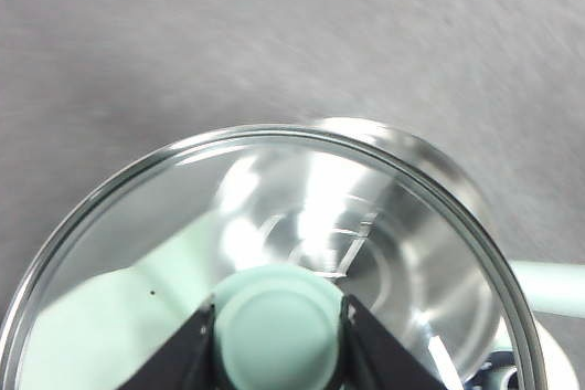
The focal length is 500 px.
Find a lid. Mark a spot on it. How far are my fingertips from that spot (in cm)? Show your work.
Where the fingertips would meet: pixel (282, 316), depth ~ 12.3 cm
Lid: pixel (222, 211), depth ~ 18.4 cm
Ahead = object depth - fingertip depth = 18.4 - 12.3 = 6.1 cm
Right of the fingertips ~ -2.2 cm
Down from the fingertips ~ -2.4 cm
Distance = sqrt(ahead**2 + right**2 + down**2) = sqrt(6.1**2 + (-2.2)**2 + (-2.4)**2) = 6.9 cm
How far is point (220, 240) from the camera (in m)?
0.192
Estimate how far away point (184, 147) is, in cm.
16.8
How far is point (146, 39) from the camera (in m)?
0.464
